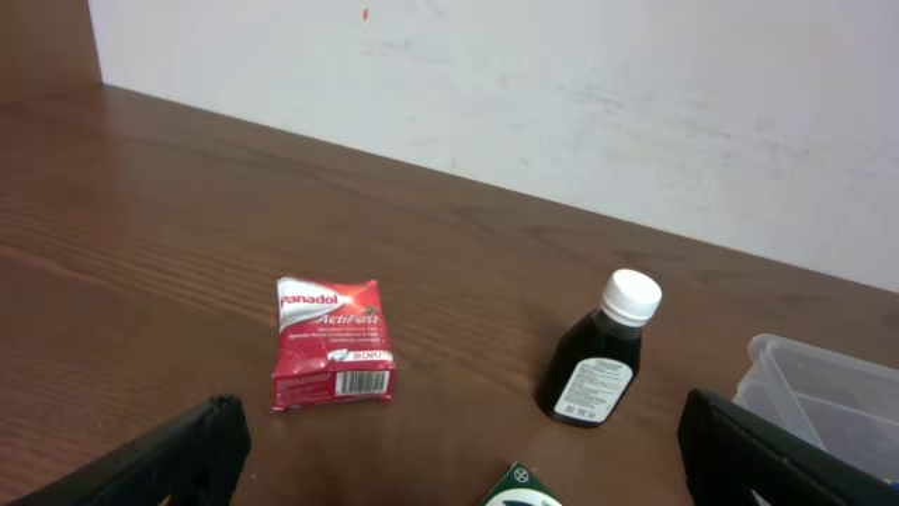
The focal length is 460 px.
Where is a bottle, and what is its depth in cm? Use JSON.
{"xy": [594, 366], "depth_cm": 27.7}
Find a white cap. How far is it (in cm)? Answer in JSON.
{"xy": [632, 294], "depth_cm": 25.5}
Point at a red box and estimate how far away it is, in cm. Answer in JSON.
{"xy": [335, 366], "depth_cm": 26.5}
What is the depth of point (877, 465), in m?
0.304
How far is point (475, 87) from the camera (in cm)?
55.5
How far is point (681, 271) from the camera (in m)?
0.525
